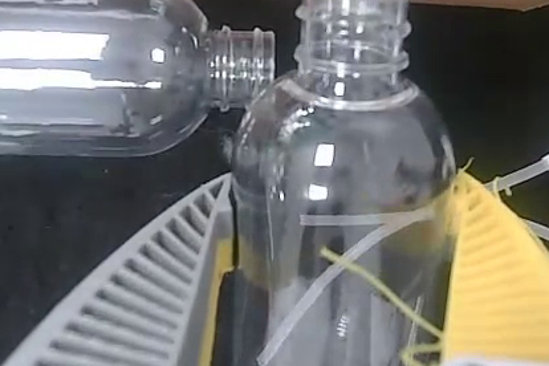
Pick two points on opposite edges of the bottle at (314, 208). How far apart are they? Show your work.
Real size: about 3.9 cm
Opposite edges: (236, 208), (444, 209)
Apparent size = sqrt((444 - 236)^2 + (209 - 208)^2) = 208 px
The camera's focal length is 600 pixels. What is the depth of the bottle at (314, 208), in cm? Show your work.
Depth = focal length * real size / apparent size = 600 * 3.9 / 208 = 11.2 cm
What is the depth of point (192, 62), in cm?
14.5
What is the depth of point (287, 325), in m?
0.111
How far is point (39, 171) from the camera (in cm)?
17.0
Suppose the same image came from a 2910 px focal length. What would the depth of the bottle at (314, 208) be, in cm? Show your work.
Depth = focal length * real size / apparent size = 2910 * 3.9 / 208 = 54.6 cm
